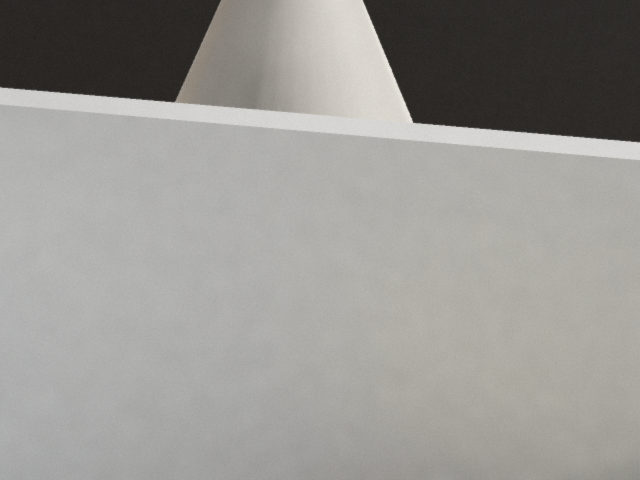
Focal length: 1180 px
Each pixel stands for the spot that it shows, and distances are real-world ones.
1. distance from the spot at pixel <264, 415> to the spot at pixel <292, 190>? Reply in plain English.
The Euclidean distance from the spot at pixel <264, 415> to the spot at pixel <292, 190> measures 0.081 metres.
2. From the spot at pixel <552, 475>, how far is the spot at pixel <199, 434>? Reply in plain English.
Straight-line distance, the spot at pixel <552, 475> to the spot at pixel <199, 434>: 0.106 metres.
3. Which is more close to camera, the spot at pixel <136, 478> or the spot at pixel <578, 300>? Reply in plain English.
Out of the spot at pixel <136, 478> and the spot at pixel <578, 300>, closest to the camera is the spot at pixel <578, 300>.
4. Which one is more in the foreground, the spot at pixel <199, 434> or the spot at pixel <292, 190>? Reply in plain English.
Between the spot at pixel <199, 434> and the spot at pixel <292, 190>, the lens is nearest to the spot at pixel <292, 190>.
